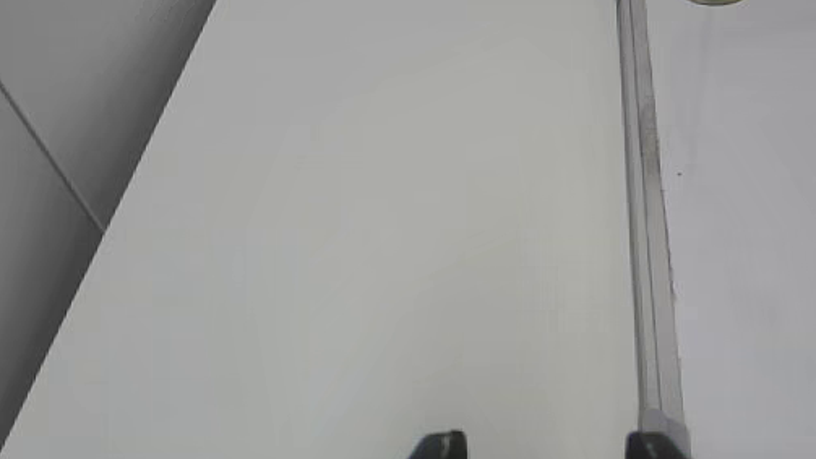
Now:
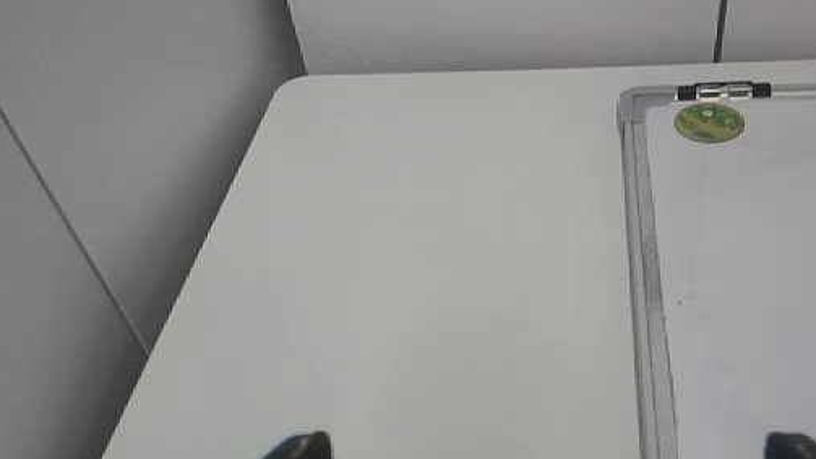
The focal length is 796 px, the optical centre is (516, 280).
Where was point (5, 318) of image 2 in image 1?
out of view
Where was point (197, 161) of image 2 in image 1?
[151, 28]
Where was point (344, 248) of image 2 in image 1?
[314, 121]
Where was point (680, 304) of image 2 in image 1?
[679, 175]
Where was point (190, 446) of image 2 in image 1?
[148, 327]
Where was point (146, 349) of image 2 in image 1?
[104, 231]
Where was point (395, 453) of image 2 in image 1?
[370, 332]
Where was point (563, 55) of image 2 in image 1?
out of view
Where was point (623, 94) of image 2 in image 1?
out of view
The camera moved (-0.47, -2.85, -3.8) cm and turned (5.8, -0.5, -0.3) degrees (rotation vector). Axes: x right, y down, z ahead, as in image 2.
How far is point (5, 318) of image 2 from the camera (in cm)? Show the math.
Same point in image 1: out of view, so can't triangulate
Depth ≈ 44.1 cm
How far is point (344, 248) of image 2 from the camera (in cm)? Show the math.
Same point in image 1: (314, 121)
Lens distortion: small
With the camera's turn undone = (314, 121) rotated by (-5.8, 0.5, 0.3) degrees = (325, 203)
Shift in y = 203 - 248 = -45 px
Pixels from centre = 203 - 280 = -77 px
Depth = (focal length · move down - pixels from centre · move ahead) / shift = (796 · (-2.85) - (-77) · (-3.8)) / (-45) = (-2268.6 - 292.6) / (-45) = -2561.2 / (-45) = 56.9 cm
